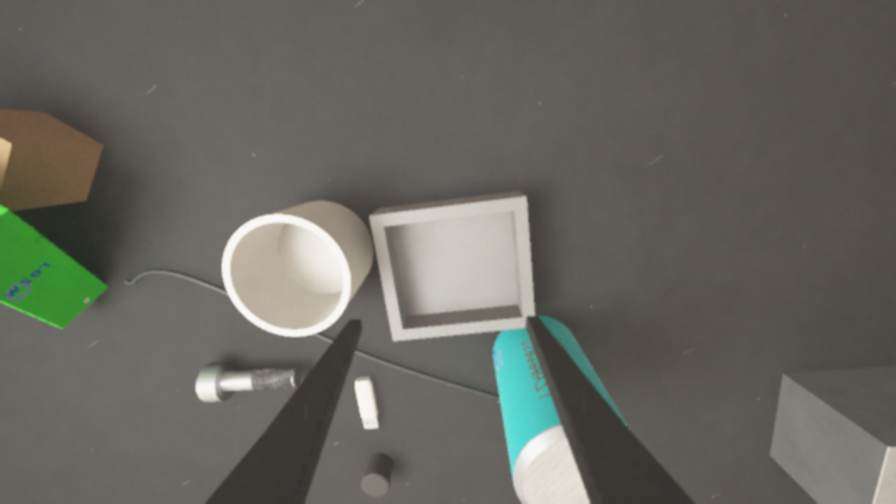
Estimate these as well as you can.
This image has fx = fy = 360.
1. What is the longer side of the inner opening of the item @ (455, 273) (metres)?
Approx. 0.086m.
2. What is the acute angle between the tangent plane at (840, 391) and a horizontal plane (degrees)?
Approx. 90 deg.
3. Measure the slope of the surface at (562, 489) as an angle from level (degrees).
Approx. 0 deg.
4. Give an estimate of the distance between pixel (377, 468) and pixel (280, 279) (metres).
Approx. 0.183m.
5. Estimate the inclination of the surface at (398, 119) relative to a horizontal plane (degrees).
Approx. 0 deg.
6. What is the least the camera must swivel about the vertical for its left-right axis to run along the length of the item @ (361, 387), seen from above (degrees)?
Approx. 84 deg.
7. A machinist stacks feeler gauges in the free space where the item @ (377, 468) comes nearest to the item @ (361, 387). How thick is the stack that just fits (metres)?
Approx. 0.031m.
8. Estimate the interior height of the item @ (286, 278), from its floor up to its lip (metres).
Approx. 0.057m.
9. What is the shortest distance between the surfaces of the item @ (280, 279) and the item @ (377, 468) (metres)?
Approx. 0.156m.
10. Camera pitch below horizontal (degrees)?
Approx. 74 deg.
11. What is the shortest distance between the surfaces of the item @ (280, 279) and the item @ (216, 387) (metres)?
Approx. 0.062m.
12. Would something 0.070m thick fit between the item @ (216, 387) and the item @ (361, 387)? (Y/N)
N.
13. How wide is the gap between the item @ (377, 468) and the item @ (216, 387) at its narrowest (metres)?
Approx. 0.097m.
